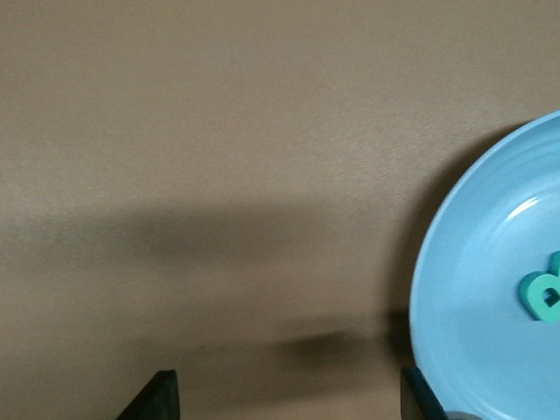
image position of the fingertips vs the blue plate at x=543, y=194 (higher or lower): lower
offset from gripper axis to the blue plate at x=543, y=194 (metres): 0.130 right, then 0.077 up
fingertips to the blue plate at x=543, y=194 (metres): 0.156
